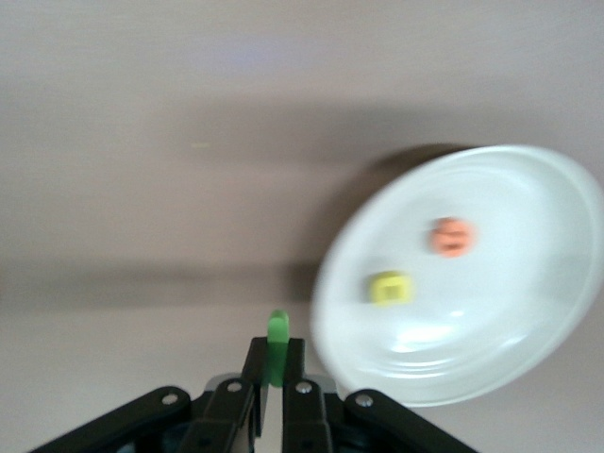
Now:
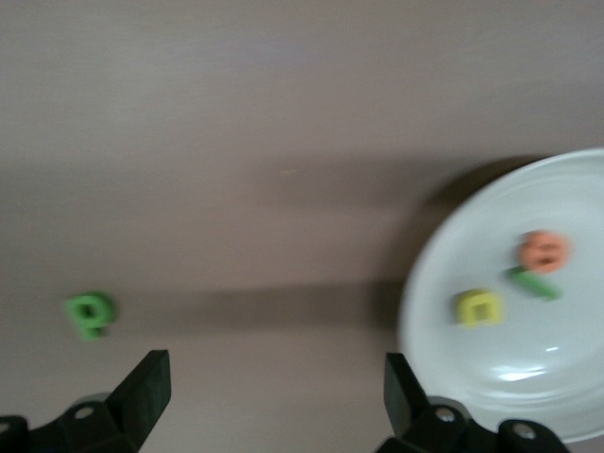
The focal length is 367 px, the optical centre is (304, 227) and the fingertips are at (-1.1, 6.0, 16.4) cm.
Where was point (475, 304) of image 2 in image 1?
[386, 285]
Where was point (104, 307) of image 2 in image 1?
out of view
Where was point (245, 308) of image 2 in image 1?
[149, 283]
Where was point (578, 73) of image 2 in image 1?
[501, 66]
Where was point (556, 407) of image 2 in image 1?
[448, 372]
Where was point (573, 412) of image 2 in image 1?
[460, 377]
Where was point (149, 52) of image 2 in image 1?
out of view
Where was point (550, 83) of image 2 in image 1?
[475, 74]
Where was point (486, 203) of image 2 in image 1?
[405, 189]
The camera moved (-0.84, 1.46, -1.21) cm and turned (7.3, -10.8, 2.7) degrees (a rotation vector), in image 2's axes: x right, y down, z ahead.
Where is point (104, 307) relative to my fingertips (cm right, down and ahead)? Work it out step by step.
Match in image 1: out of view, so can't triangulate
Depth by eye: about 23.6 cm
Right of the camera = (x - centre x) * depth / focal length = (104 - 304) * 23.6 / 367 = -12.9 cm
Down from the camera = (y - centre y) * depth / focal length = (307 - 227) * 23.6 / 367 = 5.1 cm
Offset = (right, down, depth) - fingertips = (-12.9, 5.1, 23.6) - (-1.1, 6.0, 16.4) = (-11.8, -0.9, 7.2) cm
Between the fingers? no
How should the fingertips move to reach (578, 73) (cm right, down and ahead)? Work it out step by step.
Match in image 1: (501, 66)
Lens distortion: small
Corrected for the turn = (501, 66) rotated by (-7.3, 10.8, -2.7) degrees = (580, 92)
Parallax in y = 92 - 73 = 19 px
Pixels from centre = 92 - 227 = -135 px
Depth = (focal length * move down - pixels from centre * move ahead) / parallax = (367 * 1.46 - (-135) * (-1.21)) / 19 = (535.82 - 163.35) / 19 = 372.47 / 19 = 19.6 cm
Right of the camera: about 14.9 cm
Down from the camera: about -8.4 cm
Offset = (right, down, depth) - fingertips = (14.9, -8.4, 19.6) - (-1.1, 6.0, 16.4) = (16.0, -14.4, 3.2) cm
Between the fingers? no
